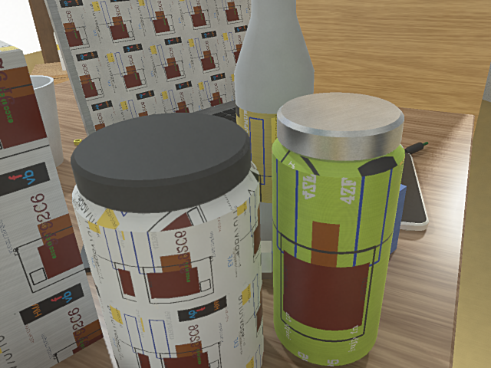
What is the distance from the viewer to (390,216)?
20.9 centimetres

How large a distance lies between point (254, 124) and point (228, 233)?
149 mm

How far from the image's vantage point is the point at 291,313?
9.46 inches

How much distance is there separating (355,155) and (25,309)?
194 millimetres

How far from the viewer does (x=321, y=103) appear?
214 millimetres

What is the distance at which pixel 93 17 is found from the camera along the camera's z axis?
50.4cm

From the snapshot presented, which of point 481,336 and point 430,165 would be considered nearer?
point 430,165

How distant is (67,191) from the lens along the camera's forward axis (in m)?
0.456

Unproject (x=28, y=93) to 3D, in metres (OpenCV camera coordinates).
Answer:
(-0.101, -0.042, 0.198)

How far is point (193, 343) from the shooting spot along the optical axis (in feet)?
0.645

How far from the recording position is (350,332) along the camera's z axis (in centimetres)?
23.4

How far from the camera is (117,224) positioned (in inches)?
6.61

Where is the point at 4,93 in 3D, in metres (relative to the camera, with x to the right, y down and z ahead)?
(-0.108, -0.041, 0.191)

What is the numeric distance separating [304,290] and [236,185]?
0.079 meters

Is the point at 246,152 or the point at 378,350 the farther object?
the point at 378,350

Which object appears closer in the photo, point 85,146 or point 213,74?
point 85,146
